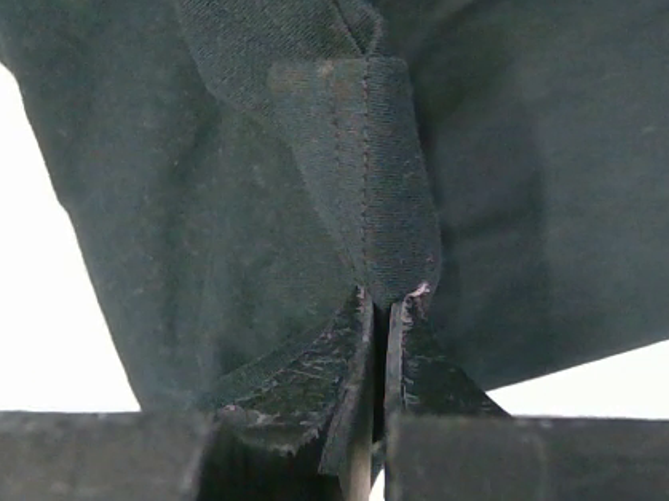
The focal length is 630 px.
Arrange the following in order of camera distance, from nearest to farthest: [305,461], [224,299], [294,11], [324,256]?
[305,461] → [294,11] → [324,256] → [224,299]

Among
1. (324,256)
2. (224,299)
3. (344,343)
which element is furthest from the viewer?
(224,299)

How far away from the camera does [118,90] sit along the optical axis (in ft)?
0.633

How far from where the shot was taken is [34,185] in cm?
24.3

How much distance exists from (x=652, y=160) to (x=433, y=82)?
2.77 inches

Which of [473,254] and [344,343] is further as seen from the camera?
[473,254]

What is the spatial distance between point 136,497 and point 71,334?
0.250 metres

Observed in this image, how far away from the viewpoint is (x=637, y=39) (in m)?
0.168

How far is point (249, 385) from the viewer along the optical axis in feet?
0.620

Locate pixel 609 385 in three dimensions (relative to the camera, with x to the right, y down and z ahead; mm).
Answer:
(94, 46, 208)

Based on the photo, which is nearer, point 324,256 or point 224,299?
point 324,256

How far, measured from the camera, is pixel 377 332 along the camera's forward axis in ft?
0.381

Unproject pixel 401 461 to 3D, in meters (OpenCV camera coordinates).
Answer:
(0.004, 0.011, 0.033)

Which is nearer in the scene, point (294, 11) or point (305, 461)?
point (305, 461)

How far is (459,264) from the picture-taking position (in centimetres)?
20.3

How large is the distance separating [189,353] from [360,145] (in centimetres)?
11.4

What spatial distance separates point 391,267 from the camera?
127 millimetres

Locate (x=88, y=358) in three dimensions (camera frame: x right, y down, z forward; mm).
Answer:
(-97, 43, 265)

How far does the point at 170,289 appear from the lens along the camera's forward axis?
20.5cm

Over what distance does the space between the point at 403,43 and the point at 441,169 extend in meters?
0.040

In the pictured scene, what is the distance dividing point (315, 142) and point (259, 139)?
50 millimetres

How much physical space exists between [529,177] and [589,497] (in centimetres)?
16.9

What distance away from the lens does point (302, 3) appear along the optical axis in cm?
12.7
